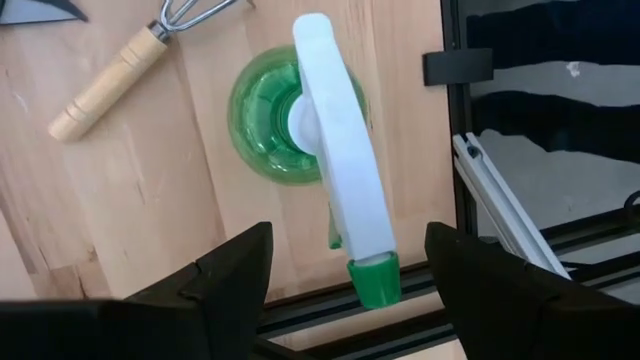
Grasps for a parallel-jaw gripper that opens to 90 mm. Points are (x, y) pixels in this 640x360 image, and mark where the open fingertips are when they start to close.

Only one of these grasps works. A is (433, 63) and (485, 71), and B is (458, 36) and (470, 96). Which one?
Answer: B

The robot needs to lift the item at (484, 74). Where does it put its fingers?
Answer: [[459, 36], [460, 98]]

